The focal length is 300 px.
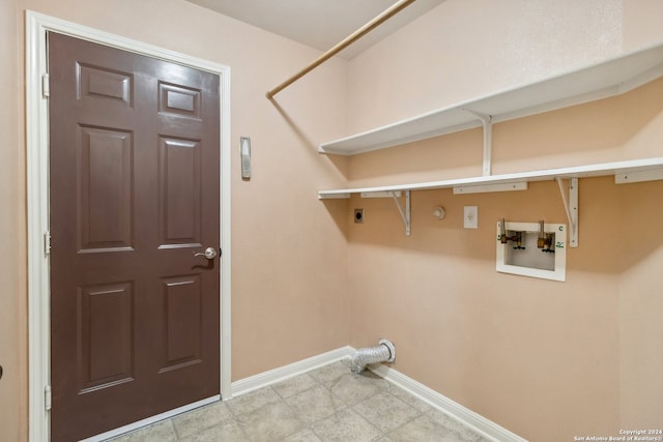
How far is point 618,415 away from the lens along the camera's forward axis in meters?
1.29

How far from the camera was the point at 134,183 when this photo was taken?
1.77 metres

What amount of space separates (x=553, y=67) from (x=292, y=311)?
2.21m

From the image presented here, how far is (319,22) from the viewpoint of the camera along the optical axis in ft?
6.98

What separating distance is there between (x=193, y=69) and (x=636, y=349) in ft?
8.80

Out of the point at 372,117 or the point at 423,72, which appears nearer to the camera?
the point at 423,72

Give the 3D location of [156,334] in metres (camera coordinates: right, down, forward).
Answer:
(-1.06, 0.69, 1.85)

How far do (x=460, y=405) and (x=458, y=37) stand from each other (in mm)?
2246

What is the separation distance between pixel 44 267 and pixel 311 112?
76.6 inches

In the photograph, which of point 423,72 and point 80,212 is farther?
point 423,72

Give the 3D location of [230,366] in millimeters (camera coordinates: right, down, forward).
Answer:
(-697, 1008, 2102)

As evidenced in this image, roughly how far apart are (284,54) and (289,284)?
1767 mm

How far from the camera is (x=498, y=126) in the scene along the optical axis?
167cm

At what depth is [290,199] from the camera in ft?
7.77

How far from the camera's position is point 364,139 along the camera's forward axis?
2.17 m

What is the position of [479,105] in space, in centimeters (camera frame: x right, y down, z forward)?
(72, -57, 149)

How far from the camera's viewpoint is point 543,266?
1.54m

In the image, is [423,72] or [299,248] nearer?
[423,72]

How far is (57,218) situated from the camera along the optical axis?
158 cm

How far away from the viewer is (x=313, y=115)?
97.7 inches

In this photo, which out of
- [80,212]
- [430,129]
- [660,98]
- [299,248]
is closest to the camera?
[660,98]

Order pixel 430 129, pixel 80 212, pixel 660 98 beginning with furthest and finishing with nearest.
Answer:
pixel 430 129 → pixel 80 212 → pixel 660 98

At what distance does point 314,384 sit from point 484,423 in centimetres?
113
